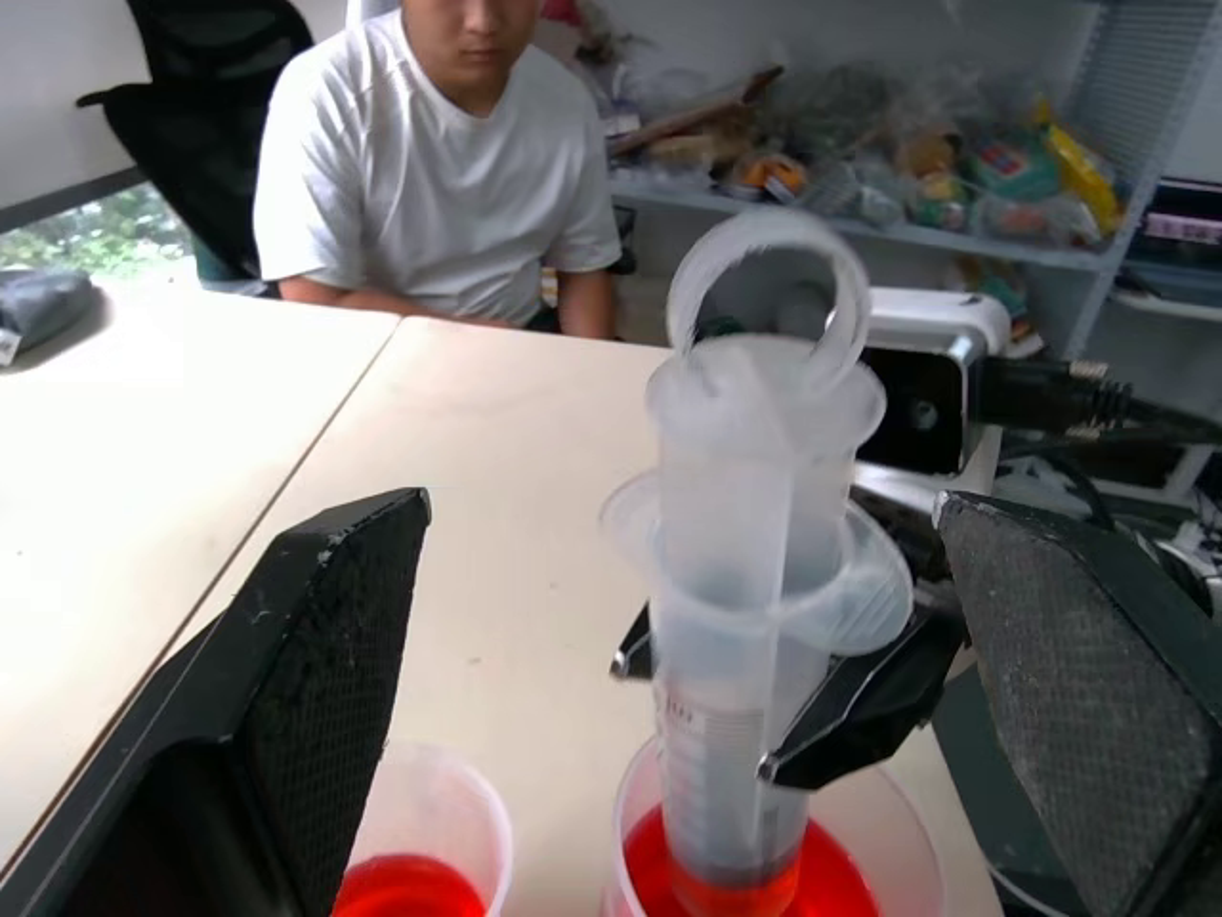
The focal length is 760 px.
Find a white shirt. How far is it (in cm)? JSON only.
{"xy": [392, 191], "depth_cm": 92.1}
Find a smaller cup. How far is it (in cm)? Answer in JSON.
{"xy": [455, 810], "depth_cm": 24.1}
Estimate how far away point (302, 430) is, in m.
0.531
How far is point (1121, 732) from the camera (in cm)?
6.5
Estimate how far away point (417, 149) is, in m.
0.912
